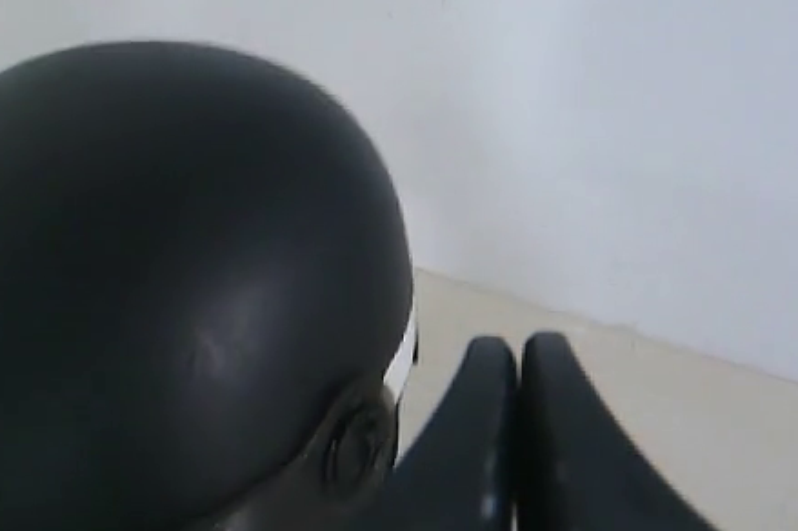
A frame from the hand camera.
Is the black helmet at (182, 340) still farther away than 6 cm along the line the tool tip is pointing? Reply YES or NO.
YES
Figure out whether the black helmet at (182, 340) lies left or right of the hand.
It's left for the black helmet at (182, 340).
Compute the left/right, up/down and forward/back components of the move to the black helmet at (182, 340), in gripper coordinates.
Move the gripper 10.4 cm left, 7.8 cm down and 14.2 cm forward.
